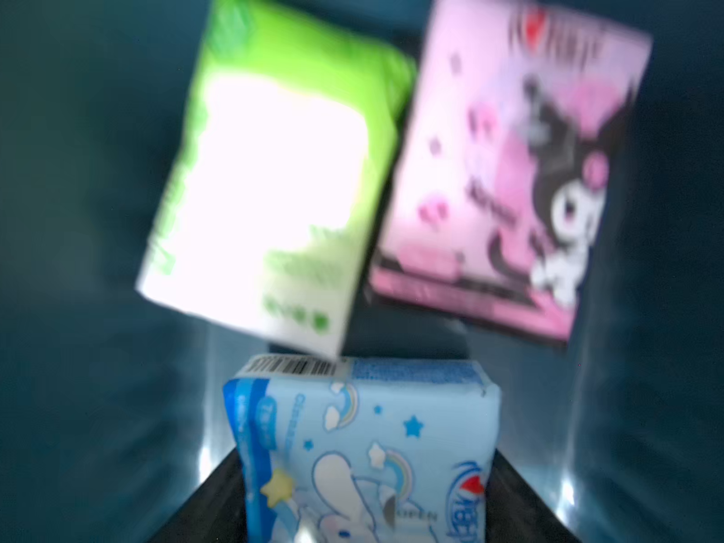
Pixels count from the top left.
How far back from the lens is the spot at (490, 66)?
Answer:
6.8 centimetres
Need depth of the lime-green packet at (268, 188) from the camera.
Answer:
7.0 centimetres
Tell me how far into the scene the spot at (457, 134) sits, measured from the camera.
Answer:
6.9 centimetres
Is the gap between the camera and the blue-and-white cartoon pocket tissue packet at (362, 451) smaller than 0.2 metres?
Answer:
yes
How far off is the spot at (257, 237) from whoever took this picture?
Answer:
7.2 centimetres
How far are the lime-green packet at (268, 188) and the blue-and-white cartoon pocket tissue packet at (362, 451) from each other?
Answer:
6.3 centimetres
